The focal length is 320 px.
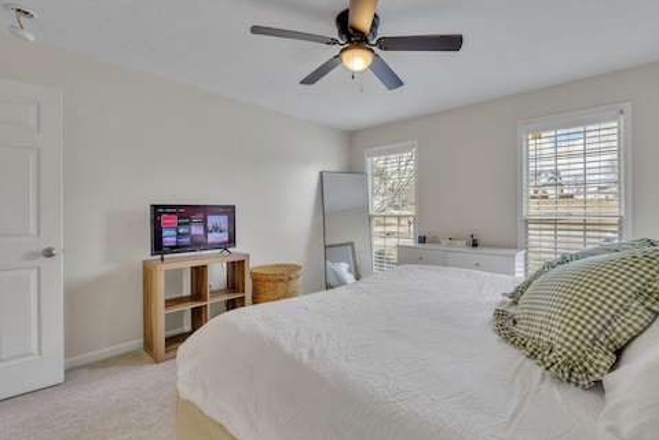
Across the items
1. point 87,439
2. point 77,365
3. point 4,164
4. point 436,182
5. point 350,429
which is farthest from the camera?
point 436,182

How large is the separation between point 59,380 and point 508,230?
161 inches

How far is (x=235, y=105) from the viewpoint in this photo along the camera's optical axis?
379 centimetres

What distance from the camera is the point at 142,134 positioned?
10.5 ft

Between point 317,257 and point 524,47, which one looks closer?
point 524,47

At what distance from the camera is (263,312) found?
166cm

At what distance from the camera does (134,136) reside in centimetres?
316

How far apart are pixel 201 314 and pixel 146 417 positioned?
1210mm

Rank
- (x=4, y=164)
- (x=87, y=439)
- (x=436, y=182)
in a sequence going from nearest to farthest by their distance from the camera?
1. (x=87, y=439)
2. (x=4, y=164)
3. (x=436, y=182)

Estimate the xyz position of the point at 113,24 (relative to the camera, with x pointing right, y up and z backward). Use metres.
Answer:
(-1.44, 1.33, -2.33)

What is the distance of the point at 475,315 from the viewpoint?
1.50m

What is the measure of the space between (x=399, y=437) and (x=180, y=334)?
10.2 feet

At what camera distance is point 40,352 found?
2.58 metres

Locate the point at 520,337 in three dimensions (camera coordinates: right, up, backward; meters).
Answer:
(0.71, -0.43, -1.13)

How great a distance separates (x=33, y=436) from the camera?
206 centimetres

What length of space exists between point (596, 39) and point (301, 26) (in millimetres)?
2100

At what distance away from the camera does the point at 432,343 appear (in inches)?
48.7

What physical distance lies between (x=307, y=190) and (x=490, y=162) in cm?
237

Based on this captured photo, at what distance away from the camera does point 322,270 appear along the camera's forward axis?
15.3 ft

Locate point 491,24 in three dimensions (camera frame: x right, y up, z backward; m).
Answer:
(1.08, 1.30, -2.00)

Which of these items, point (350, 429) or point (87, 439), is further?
point (87, 439)

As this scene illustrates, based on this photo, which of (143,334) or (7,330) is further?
(143,334)

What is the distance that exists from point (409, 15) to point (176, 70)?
2137 millimetres
